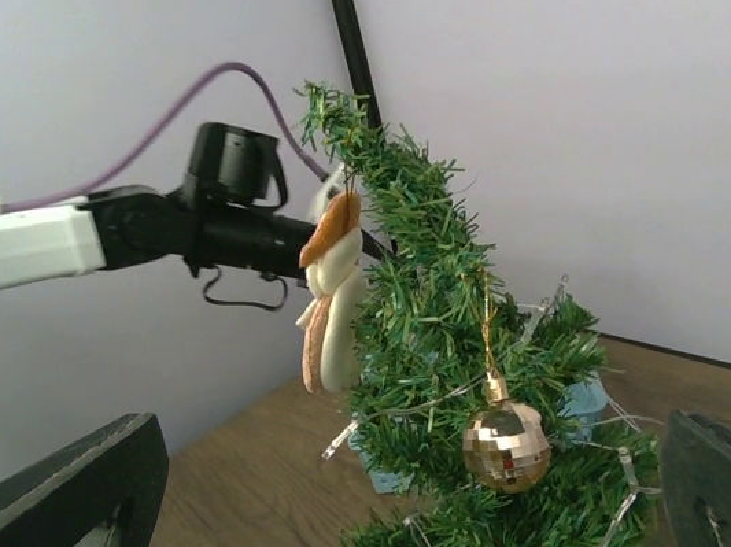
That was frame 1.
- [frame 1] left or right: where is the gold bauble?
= right
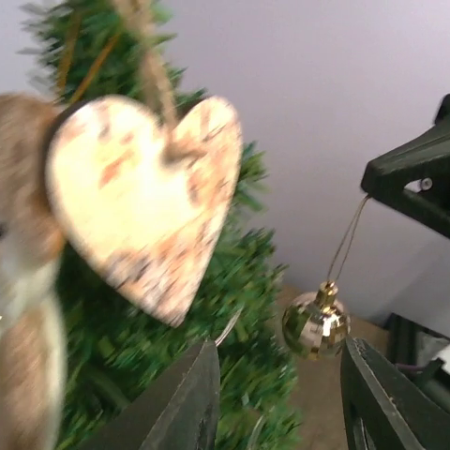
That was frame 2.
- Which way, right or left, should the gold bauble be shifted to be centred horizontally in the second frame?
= left
